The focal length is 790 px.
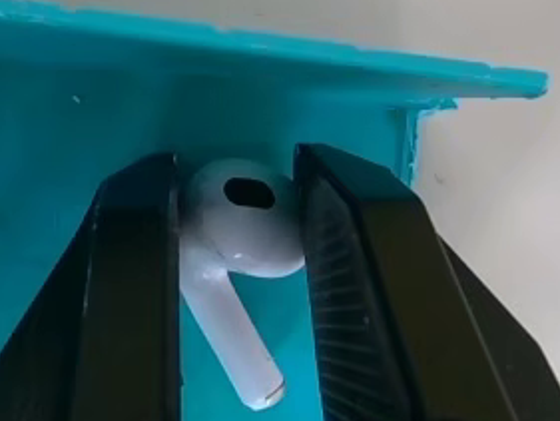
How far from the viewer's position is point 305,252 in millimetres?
96

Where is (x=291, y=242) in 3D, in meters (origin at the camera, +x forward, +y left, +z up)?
(0.098, -0.001, -0.004)

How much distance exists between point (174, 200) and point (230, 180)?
0.74 inches

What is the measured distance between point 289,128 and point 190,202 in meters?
0.029

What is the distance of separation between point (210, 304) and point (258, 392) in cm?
1.4

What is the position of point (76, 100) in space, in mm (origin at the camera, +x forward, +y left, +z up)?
(105, 28, 15)

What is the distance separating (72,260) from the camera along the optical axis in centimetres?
7.2

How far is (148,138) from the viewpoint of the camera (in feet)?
0.361

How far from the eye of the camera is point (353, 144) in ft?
0.413

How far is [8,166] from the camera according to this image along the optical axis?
10.1cm

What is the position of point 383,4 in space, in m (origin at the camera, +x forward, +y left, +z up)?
(0.122, -0.016, 0.032)

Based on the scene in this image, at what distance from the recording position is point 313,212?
91mm

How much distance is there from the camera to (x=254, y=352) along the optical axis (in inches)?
4.18

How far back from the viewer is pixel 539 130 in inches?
5.39

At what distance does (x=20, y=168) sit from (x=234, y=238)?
3.1 centimetres

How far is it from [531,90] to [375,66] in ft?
0.069

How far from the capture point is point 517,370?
0.227 ft
